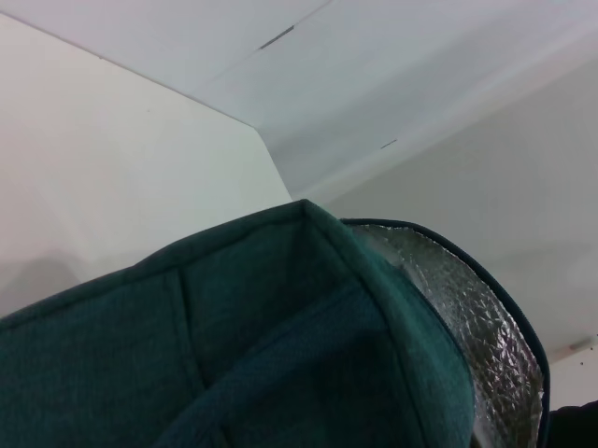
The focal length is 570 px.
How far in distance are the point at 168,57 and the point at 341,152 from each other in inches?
25.44

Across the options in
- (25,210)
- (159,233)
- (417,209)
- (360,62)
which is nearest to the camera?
(25,210)

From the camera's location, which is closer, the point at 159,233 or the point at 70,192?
the point at 70,192

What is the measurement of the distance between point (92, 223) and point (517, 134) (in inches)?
51.39

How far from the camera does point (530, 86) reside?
135.9cm

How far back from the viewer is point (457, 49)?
0.87 metres

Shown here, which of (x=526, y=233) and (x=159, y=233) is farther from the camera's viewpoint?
(x=526, y=233)

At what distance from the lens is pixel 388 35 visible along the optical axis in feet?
2.35

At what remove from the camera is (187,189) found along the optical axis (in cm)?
54.1

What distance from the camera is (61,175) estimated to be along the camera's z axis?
0.38m

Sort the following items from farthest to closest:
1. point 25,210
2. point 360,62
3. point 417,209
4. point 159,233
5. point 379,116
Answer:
point 417,209, point 379,116, point 360,62, point 159,233, point 25,210

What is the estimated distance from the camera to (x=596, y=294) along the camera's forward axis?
1444 millimetres

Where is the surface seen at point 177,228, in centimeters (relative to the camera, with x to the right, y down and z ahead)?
(-10.0, 0.1, 48.9)

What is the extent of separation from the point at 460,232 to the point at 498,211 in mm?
110

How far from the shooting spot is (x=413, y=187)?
1.52m

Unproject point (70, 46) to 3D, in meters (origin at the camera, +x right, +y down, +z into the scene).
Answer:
(-0.182, -0.148, 0.471)

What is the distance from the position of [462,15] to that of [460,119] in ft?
2.06

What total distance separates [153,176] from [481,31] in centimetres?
58.5

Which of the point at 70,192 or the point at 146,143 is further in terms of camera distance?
the point at 146,143

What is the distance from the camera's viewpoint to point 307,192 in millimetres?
1387

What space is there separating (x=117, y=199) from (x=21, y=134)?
84 mm

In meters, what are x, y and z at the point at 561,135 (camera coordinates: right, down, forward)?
(0.672, -0.229, 1.442)

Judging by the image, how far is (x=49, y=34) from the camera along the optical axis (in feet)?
1.47
